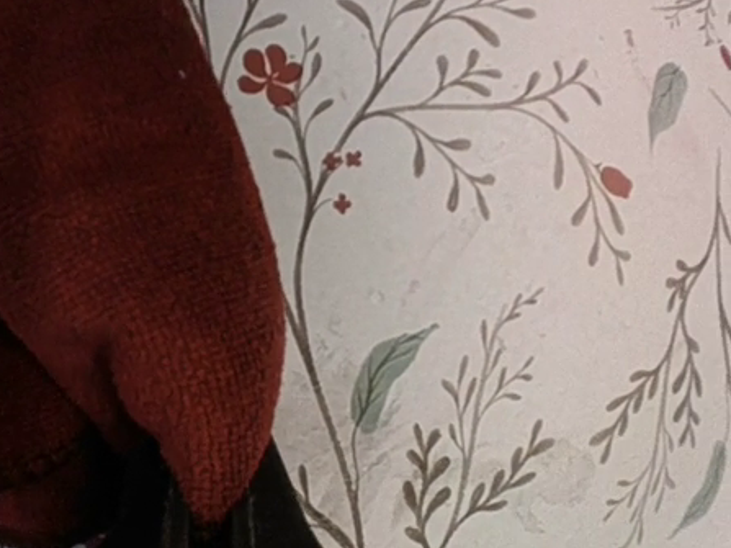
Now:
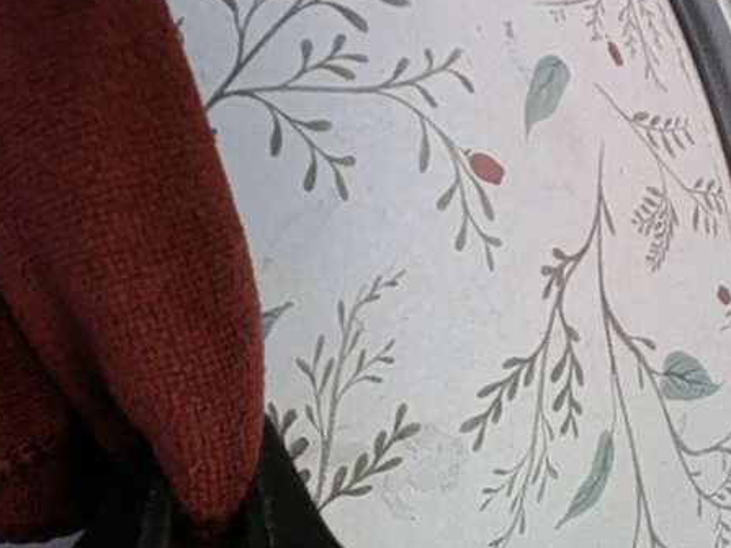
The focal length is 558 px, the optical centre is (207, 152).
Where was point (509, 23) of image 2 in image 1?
[629, 31]
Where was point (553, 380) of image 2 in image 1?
[674, 391]
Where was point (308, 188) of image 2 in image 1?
[451, 209]
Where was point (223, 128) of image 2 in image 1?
[367, 150]
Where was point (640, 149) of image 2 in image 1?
out of view
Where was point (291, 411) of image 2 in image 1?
[436, 431]
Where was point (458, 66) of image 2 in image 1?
[585, 78]
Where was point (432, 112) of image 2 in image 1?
[564, 126]
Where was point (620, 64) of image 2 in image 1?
out of view
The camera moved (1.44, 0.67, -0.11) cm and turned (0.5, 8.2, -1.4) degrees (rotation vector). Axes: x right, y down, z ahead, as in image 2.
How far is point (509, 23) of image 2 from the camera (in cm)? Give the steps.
Same point in image 1: (629, 31)
Lens distortion: too large to triangulate
Depth ≈ 14.2 cm
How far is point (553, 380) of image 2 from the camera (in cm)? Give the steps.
Same point in image 1: (674, 391)
Lens distortion: too large to triangulate
Depth ≈ 11.3 cm
